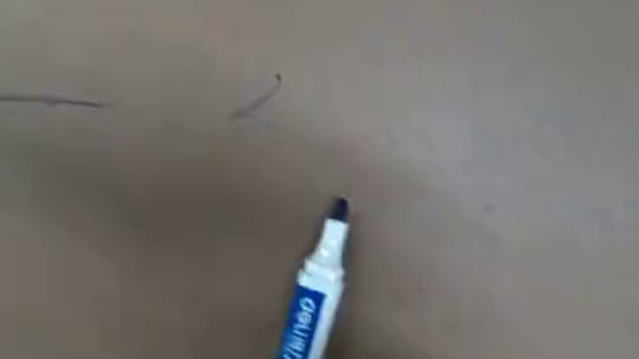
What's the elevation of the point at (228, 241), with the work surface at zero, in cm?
Its height is 0cm.
